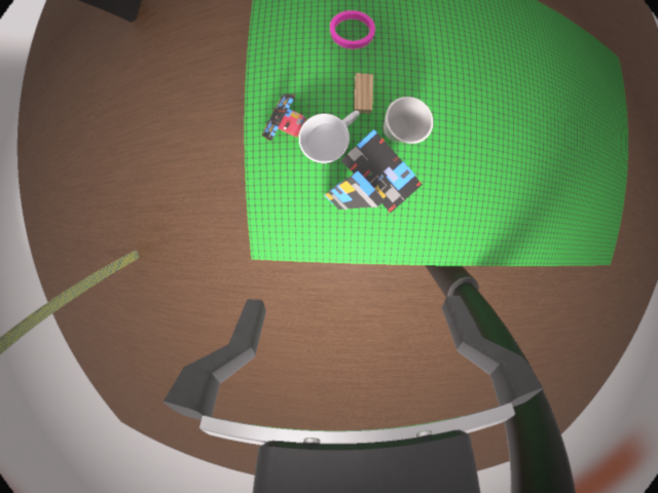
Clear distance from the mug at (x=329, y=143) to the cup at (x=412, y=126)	4.9 centimeters
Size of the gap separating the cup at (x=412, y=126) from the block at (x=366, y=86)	3.0 centimeters
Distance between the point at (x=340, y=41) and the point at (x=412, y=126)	23.5 centimeters
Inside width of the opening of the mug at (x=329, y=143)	8.7 centimeters
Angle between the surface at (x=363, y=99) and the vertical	90°
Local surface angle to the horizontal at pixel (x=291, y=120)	0°
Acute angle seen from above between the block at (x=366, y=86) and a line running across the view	88°
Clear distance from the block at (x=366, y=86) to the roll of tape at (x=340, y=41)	7.4 centimeters
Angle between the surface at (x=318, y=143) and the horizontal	0°
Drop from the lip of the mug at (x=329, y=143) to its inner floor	6.9 centimeters
